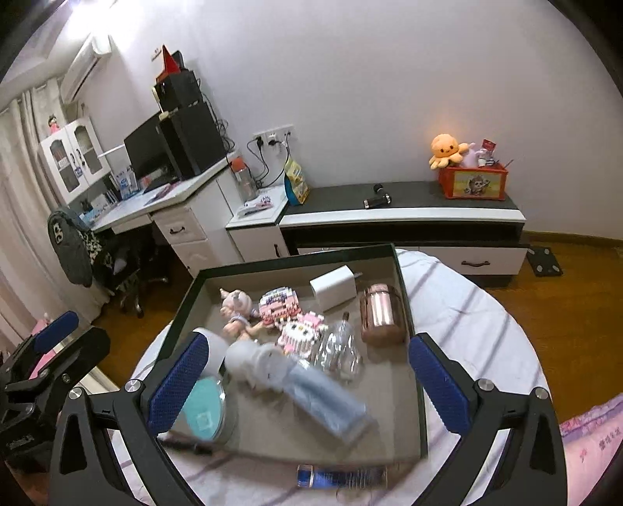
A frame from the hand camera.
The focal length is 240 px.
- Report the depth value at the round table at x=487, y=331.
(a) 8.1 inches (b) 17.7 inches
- a
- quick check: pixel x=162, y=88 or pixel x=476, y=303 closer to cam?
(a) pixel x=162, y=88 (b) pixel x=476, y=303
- b
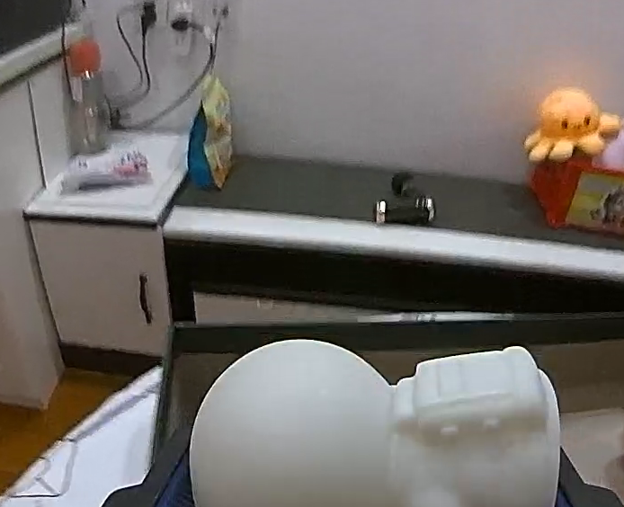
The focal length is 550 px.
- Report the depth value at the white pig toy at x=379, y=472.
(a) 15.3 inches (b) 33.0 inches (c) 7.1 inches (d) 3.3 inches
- d
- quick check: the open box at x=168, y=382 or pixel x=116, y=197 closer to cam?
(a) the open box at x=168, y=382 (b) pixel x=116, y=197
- a
